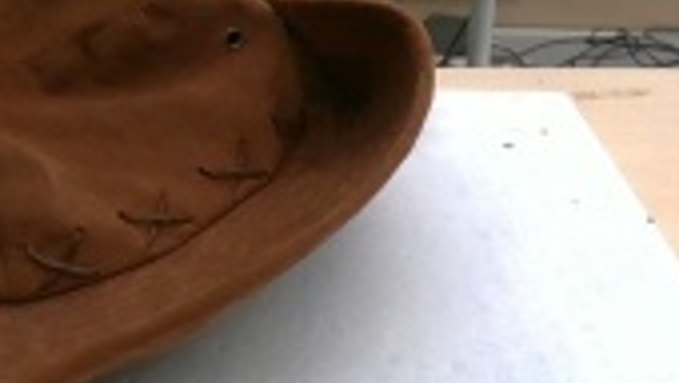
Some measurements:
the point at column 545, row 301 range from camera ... 27.5 cm.
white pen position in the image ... White pen not visible.
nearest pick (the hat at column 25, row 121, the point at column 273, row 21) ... The hat at column 25, row 121.
